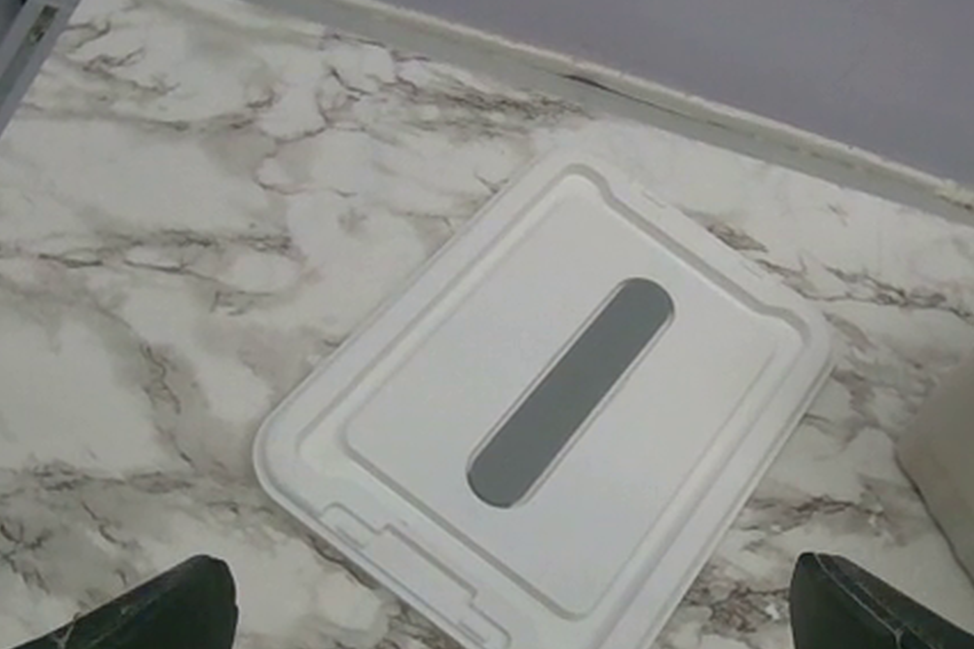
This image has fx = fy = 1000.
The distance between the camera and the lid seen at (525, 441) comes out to 509 millimetres.
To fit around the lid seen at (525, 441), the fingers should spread 213 millimetres.
